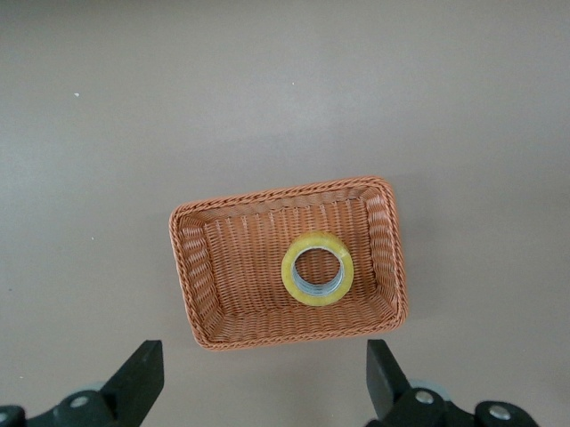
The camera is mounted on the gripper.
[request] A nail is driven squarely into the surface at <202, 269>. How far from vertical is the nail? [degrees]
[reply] 65
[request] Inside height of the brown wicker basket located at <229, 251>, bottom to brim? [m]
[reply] 0.06
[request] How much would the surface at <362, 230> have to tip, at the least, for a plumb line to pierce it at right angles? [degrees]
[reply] 2
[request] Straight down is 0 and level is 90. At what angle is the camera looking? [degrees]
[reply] 9
